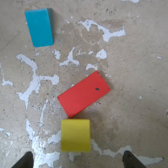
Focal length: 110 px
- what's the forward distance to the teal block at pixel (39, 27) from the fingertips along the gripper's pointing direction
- Close to 4.2 inches.
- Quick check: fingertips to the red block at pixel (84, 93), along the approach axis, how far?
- 2.3 inches ahead.
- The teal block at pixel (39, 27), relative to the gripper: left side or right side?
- The teal block at pixel (39, 27)? left.
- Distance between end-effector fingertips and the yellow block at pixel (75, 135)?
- Estimated at 0.9 inches.
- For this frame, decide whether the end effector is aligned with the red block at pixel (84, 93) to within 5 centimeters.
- yes
